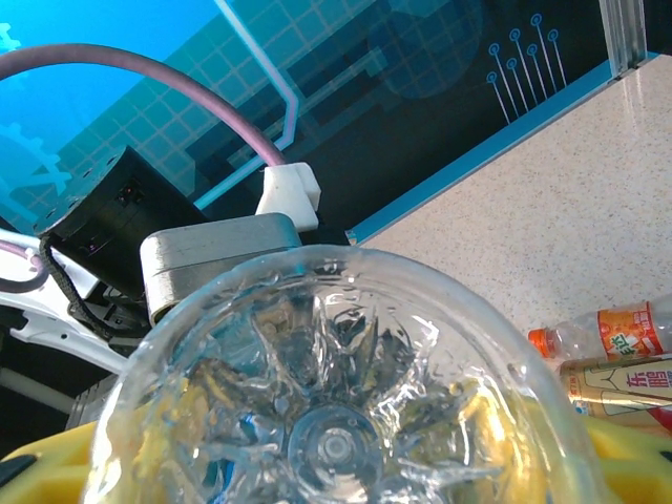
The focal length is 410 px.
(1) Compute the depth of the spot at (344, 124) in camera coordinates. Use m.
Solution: ~0.679 m
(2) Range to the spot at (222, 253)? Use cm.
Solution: ~11.0 cm
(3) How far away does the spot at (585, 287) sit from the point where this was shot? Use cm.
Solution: ~45.9 cm
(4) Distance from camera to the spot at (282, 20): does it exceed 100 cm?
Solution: No
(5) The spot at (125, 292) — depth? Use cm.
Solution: ~19.1 cm
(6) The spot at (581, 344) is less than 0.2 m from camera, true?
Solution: No
